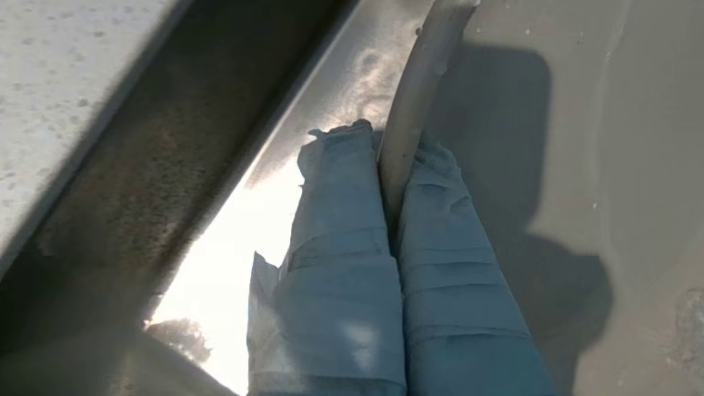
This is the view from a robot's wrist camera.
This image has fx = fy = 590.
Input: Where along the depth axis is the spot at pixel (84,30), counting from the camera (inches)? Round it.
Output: Depth: 9 in.
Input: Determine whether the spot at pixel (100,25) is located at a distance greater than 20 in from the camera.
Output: no
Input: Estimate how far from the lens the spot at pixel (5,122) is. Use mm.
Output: Depth: 227 mm.
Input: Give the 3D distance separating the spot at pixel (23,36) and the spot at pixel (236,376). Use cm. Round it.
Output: roughly 29 cm
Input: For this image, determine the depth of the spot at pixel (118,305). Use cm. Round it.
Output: 38 cm from the camera.
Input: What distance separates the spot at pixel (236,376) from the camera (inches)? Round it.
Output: I'd estimate 17 in.
